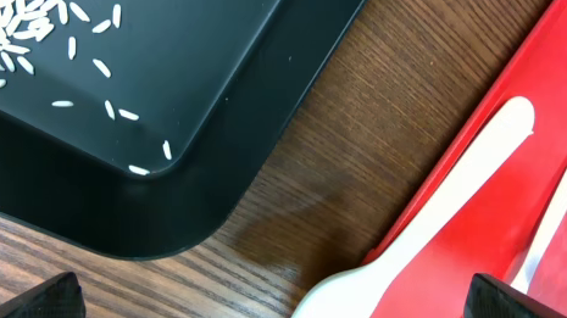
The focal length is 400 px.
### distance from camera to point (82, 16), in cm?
approximately 12.1cm

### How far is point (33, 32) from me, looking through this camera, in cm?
approximately 11.8cm

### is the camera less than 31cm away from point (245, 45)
yes

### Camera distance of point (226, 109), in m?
approximately 0.137m

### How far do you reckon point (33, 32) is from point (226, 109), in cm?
approximately 6.3cm

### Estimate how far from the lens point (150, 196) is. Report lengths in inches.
approximately 5.2in

